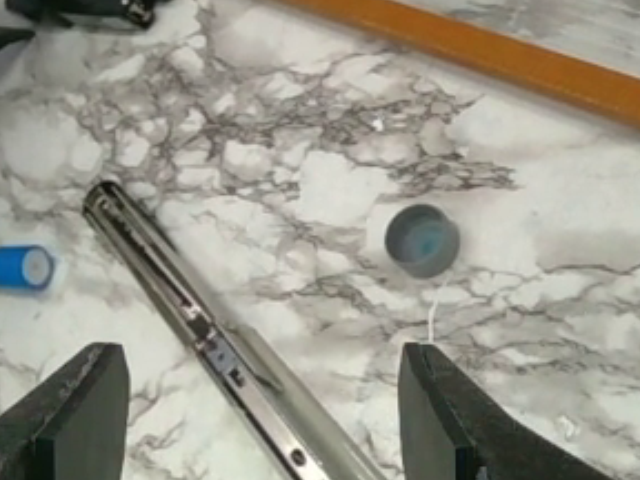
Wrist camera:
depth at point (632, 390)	38.9 cm
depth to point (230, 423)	48.3 cm
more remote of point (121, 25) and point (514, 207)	Point (121, 25)
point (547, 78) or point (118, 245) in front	Point (547, 78)
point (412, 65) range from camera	51.7 cm
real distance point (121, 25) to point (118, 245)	18.8 cm
